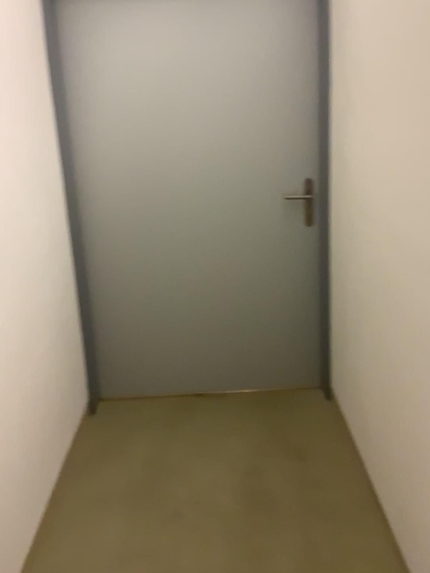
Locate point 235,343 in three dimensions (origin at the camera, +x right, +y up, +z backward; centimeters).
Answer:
(11, -29, -308)

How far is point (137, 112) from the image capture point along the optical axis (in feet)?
8.94

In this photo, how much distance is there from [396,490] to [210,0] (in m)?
2.08

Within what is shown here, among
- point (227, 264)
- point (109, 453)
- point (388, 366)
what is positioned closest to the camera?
point (388, 366)

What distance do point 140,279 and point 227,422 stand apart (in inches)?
31.7

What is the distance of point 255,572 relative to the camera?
199 cm

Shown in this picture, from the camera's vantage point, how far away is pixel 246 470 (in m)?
2.50

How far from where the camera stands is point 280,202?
2854 millimetres

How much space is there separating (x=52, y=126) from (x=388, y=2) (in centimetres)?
152

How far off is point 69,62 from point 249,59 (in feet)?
2.63

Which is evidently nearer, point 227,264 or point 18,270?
point 18,270

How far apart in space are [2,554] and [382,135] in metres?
1.71

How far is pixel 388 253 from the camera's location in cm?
189

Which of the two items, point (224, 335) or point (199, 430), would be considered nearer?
point (199, 430)

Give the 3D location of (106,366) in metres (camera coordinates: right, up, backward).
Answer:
(-0.55, -0.40, -3.10)

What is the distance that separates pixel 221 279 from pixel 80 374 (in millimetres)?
807

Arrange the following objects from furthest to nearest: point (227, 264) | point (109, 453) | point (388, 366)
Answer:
point (227, 264)
point (109, 453)
point (388, 366)

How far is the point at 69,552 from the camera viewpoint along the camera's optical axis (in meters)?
2.12

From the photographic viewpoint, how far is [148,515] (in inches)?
89.7

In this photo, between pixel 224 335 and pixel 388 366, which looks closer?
pixel 388 366

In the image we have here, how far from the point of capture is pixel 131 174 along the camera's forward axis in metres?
2.81

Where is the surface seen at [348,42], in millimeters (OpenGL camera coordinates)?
(511, 933, -2262)

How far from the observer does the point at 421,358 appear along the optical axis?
1.65m
